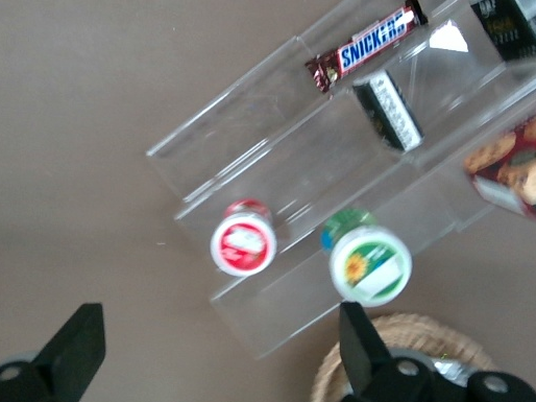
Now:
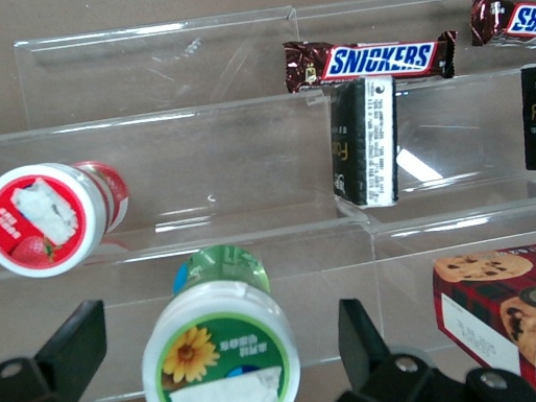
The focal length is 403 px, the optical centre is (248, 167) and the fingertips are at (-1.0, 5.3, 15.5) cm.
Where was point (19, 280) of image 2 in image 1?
[247, 279]
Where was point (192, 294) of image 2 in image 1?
[341, 243]
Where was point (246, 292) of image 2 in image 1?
[365, 229]
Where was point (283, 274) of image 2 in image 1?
[378, 209]
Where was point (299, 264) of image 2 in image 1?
[384, 198]
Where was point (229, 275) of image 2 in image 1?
[352, 225]
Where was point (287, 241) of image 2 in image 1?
[372, 191]
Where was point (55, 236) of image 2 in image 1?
[256, 248]
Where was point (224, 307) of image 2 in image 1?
[358, 242]
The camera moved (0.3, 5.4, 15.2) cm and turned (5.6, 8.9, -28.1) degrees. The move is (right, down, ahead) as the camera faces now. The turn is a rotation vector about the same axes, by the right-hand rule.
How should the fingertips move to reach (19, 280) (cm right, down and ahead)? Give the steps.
In image 1: (247, 279)
Lens distortion: small
Without the rotation = (247, 279) rotated by (-5.6, -8.9, 28.1) degrees = (119, 294)
Parallax in x = 119 − 19 = 100 px
Pixels from centre = 119 − 248 = -129 px
Depth = (focal length × move right − pixels from centre × move ahead) ÷ parallax = (403 × 0.3 − (-129) × 15.2) ÷ 100 = (120.9 − (-1960.8)) ÷ 100 = 2081.7 ÷ 100 = 20.8 cm
Right of the camera ≈ -12.0 cm
Down from the camera ≈ 5.9 cm
Offset = (right, down, depth) − fingertips = (-12.0, 5.9, 20.8) − (-1.0, 5.3, 15.5) = (-11.0, 0.6, 5.3) cm
If I closed now, would that point be between the fingertips? no
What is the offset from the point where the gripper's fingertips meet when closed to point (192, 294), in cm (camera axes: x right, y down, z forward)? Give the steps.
In image 1: (341, 243)
Lens distortion: small
Without the rotation = (341, 243) rotated by (-5.6, -8.9, 28.1) degrees = (224, 302)
Parallax in x = 224 − 192 = 32 px
Pixels from centre = 224 − 248 = -24 px
Depth = (focal length × move right − pixels from centre × move ahead) ÷ parallax = (403 × 0.3 − (-24) × 15.2) ÷ 32 = (120.9 − (-364.8)) ÷ 32 = 485.7 ÷ 32 = 15.2 cm
Right of the camera = (x − centre x) × depth ÷ focal length = (192 − 248) × 15.2 ÷ 403 = -2.1 cm
Down from the camera = (y − centre y) × depth ÷ focal length = (294 − 167) × 15.2 ÷ 403 = 4.8 cm
Offset = (right, down, depth) − fingertips = (-2.1, 4.8, 15.2) − (-1.0, 5.3, 15.5) = (-1.1, -0.5, -0.3) cm
If I closed now, would that point be between the fingertips? yes
